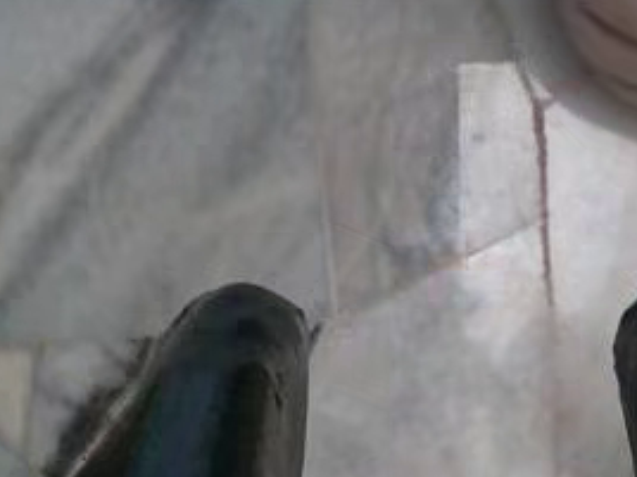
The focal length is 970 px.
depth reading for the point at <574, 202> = 60.2 cm.
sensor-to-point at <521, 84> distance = 60.6 cm.
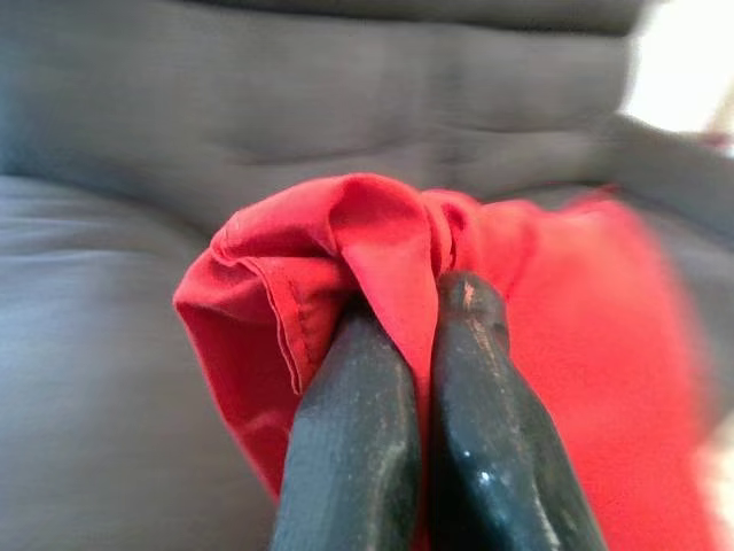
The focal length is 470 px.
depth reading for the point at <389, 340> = 6.6 cm.
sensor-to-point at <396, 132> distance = 82.6 cm.
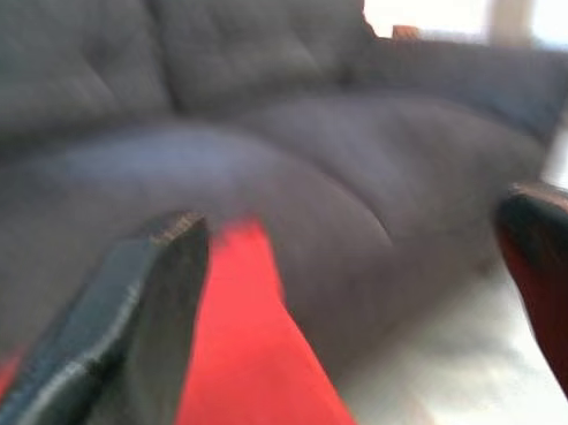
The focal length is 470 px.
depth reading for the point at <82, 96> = 79.5 cm.
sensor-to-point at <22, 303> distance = 40.1 cm.
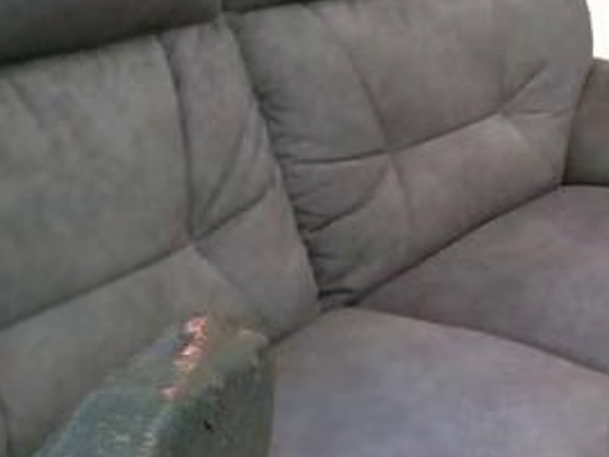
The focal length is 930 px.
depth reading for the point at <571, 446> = 67.0 cm.
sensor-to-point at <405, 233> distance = 103.4 cm.
